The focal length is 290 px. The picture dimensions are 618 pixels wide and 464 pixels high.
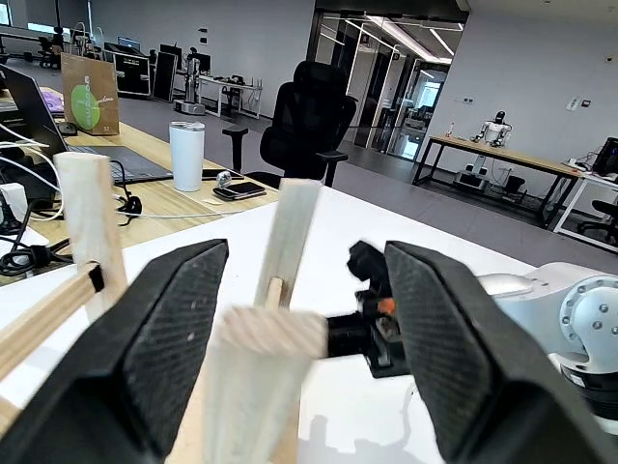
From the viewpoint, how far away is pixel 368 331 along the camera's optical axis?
0.659 feet

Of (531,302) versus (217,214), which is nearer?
(531,302)

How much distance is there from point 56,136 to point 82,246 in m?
0.63

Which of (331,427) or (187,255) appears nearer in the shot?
(187,255)

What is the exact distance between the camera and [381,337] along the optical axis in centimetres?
19.5

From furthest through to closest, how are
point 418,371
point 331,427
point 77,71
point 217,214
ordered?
point 77,71 > point 217,214 > point 331,427 > point 418,371

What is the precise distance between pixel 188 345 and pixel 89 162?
17.6 cm

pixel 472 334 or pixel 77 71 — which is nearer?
pixel 472 334

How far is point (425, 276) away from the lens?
0.237 ft

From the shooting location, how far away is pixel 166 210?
71.6 centimetres

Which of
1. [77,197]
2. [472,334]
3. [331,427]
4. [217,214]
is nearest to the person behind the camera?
[472,334]

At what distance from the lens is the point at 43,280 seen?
432 mm

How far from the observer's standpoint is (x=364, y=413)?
0.35m

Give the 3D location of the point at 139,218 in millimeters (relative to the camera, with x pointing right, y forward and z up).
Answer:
(-371, 654, 45)

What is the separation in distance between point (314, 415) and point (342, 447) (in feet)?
0.14

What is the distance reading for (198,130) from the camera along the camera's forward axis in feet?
2.48

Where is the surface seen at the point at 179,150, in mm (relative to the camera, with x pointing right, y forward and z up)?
(-330, 761, 230)

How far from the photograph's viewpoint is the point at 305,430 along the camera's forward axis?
1.036 feet

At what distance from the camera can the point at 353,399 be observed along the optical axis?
359mm

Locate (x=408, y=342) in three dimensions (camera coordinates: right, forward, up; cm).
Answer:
(2.8, 8.1, -2.9)

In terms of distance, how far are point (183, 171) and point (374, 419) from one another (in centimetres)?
71.6

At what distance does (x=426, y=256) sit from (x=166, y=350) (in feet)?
0.21

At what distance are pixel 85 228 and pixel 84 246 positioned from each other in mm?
12
